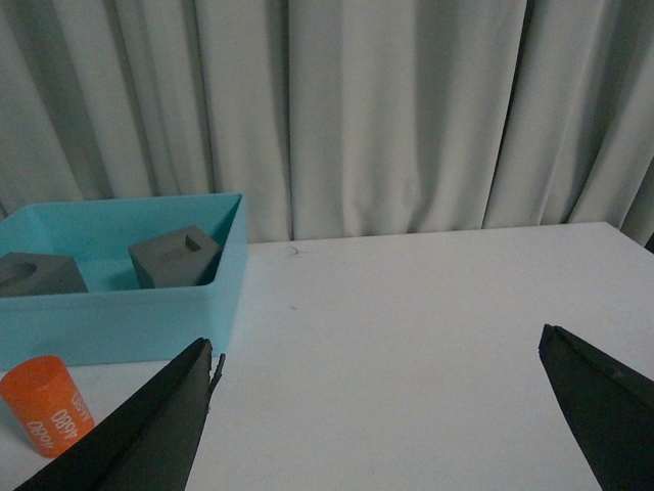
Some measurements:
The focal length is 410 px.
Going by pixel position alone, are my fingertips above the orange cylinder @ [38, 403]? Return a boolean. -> True
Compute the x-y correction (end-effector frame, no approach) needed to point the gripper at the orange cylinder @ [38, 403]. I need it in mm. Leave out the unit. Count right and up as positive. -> [-237, -194]
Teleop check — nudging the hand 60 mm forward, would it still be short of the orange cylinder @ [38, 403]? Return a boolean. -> True
